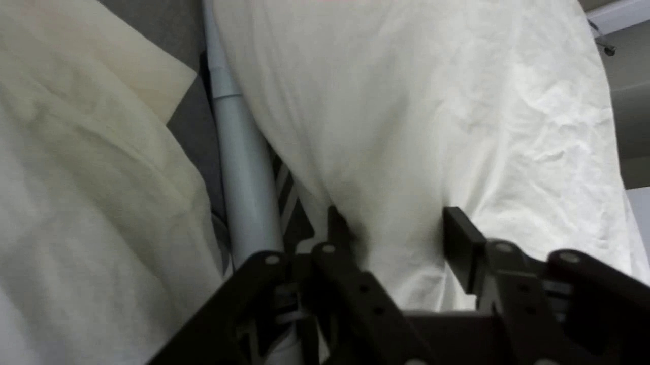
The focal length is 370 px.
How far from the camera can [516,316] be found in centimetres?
8.6

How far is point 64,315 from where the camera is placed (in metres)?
0.085

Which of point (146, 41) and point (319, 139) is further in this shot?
point (146, 41)

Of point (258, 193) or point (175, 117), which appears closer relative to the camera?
point (175, 117)

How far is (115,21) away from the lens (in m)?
0.160

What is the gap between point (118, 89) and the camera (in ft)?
0.450

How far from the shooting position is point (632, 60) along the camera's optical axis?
1.675 m

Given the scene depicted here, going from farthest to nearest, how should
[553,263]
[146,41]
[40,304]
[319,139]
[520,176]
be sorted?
[520,176]
[146,41]
[319,139]
[553,263]
[40,304]

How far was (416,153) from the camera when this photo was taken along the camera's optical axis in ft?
0.494

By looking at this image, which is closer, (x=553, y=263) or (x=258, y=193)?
(x=553, y=263)

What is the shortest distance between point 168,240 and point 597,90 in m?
0.326

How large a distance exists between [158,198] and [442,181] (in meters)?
0.111

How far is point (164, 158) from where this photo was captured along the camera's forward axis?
0.140m

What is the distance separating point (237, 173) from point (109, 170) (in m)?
0.074

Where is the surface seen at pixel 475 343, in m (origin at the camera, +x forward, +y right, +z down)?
(0.086, 0.035, 0.037)

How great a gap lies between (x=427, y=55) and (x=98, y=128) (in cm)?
13.0

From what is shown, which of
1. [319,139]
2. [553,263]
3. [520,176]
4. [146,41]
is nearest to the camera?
[553,263]

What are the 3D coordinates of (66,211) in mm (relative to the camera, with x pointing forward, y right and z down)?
(92, -64, 7)

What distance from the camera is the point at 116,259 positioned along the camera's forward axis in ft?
0.318

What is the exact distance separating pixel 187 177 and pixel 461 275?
4.46 inches

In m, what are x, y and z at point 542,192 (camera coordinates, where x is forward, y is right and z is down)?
(0.199, 0.115, 0.004)

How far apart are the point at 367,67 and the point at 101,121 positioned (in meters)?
0.100

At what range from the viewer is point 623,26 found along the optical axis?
168.1cm
